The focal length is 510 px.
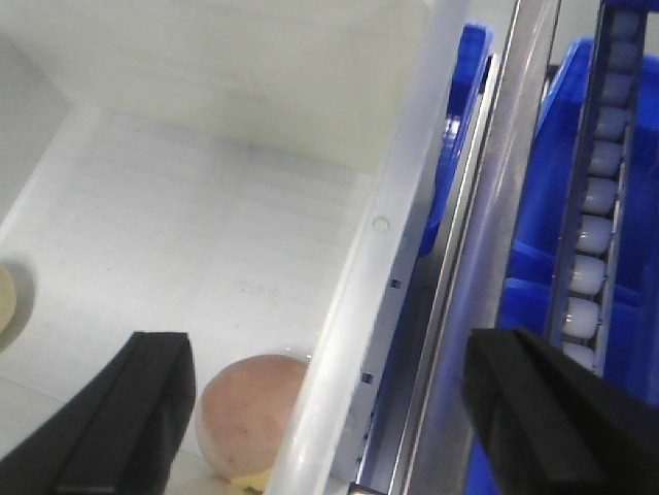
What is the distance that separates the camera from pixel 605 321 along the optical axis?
15.05 inches

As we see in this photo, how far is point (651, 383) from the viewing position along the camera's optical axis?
12.67 inches

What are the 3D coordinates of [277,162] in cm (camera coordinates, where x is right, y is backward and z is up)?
(-4.6, -45.1, 6.1)

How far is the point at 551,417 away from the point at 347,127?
31.4 centimetres

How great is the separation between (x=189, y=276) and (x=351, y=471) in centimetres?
19.5

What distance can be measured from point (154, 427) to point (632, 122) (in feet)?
1.602

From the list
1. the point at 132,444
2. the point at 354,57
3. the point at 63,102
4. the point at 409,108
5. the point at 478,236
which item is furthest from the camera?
the point at 63,102

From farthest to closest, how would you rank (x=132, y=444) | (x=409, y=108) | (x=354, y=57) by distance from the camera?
(x=354, y=57) > (x=409, y=108) > (x=132, y=444)

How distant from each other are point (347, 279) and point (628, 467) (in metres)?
0.131

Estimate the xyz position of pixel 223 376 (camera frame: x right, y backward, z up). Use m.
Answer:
(-0.064, -0.310, -0.089)

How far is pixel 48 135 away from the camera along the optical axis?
0.484 metres

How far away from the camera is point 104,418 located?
0.084 meters

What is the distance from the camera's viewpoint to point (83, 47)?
0.400 meters

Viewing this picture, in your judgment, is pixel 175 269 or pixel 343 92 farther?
pixel 175 269

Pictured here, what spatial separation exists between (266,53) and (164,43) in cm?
8.1

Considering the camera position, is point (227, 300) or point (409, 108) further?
point (227, 300)

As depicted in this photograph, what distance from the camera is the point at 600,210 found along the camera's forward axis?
0.422m

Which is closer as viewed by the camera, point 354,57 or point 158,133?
point 354,57

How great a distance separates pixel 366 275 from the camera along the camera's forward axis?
0.194 meters

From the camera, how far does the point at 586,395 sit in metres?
0.083

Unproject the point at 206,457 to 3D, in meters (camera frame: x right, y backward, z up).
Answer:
(-0.071, -0.296, -0.130)

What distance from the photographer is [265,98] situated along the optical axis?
0.382m

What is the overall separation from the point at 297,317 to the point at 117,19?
0.246 meters
